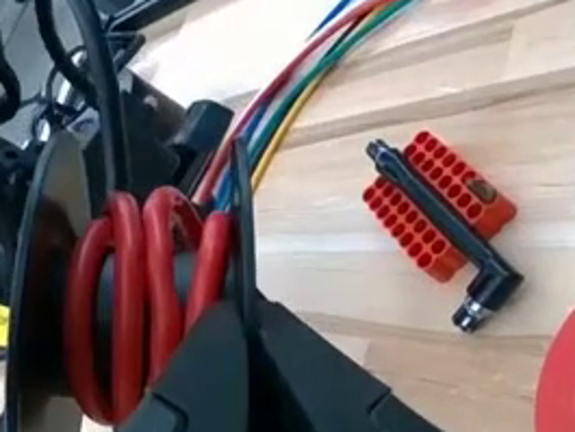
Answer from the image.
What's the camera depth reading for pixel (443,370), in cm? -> 30.0 centimetres
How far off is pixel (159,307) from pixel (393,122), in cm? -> 29.7 centimetres
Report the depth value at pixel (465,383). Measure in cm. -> 29.0 centimetres
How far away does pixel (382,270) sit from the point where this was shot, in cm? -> 34.9 centimetres
